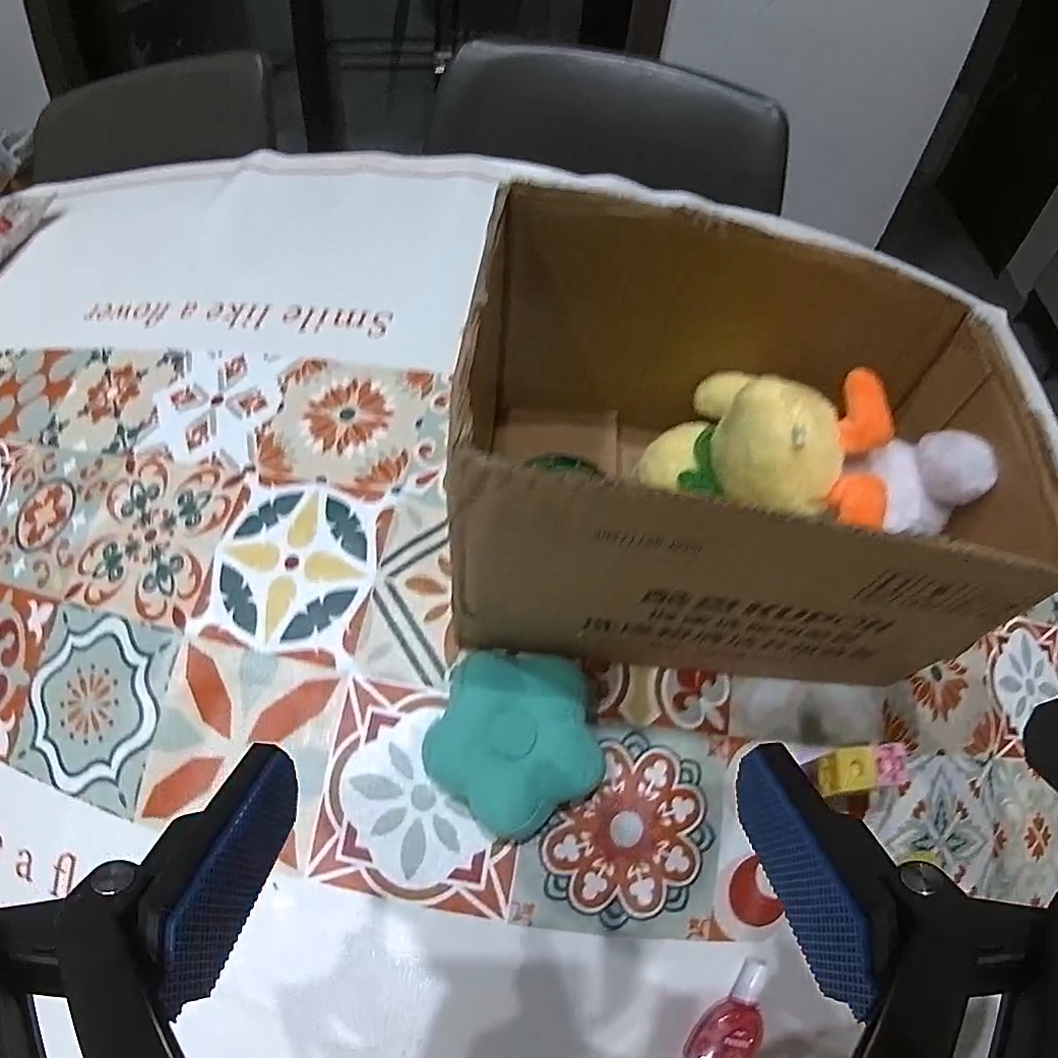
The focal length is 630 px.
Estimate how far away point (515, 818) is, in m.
0.24
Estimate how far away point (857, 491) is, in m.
0.23
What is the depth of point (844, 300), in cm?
25.1
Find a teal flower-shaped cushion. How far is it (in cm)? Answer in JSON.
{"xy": [514, 748], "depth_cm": 24.3}
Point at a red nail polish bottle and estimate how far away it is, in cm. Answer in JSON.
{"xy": [728, 1022], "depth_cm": 21.1}
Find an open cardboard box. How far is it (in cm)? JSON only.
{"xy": [728, 606], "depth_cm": 22.1}
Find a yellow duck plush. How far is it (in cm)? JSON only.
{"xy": [768, 443], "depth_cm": 23.4}
